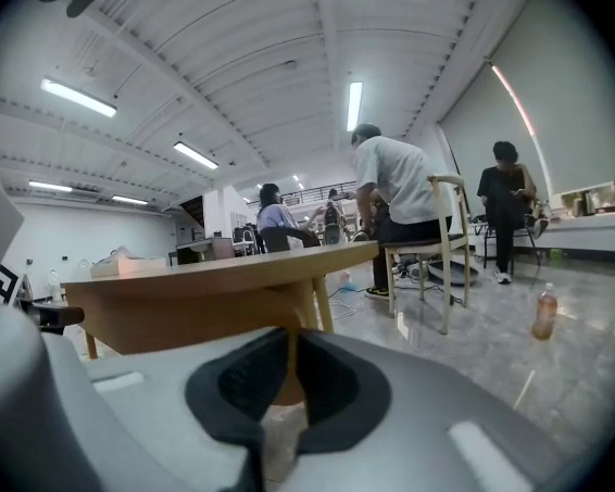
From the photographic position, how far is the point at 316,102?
2.400 m

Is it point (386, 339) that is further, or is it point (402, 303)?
point (402, 303)

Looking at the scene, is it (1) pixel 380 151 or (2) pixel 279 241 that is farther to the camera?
(2) pixel 279 241

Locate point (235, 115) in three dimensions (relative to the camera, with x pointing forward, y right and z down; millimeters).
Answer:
(2316, -1245, -2344)

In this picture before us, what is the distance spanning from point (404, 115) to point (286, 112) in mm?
2579

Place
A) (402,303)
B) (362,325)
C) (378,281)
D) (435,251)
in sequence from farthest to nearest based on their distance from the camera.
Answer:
(378,281) → (402,303) → (362,325) → (435,251)

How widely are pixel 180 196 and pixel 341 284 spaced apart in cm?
557.4

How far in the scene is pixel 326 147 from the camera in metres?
3.970

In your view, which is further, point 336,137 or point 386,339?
point 336,137

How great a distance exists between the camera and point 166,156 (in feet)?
8.912

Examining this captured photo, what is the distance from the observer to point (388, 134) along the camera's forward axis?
3524mm

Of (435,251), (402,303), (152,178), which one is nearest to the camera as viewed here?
(435,251)

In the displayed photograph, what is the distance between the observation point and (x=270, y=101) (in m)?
2.193

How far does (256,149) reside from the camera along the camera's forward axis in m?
3.527

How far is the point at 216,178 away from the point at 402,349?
18.364 feet

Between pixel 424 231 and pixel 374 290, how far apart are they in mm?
679

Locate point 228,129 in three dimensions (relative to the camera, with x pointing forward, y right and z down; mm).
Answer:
(2448, -1407, -2151)

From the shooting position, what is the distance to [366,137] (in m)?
0.924

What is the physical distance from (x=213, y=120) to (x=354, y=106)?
2.330 meters

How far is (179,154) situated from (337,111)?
3.516 m

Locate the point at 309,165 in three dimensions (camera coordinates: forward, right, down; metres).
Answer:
(4.471, 0.070, -2.316)

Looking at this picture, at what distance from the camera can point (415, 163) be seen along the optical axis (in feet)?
2.234

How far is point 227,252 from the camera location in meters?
2.311
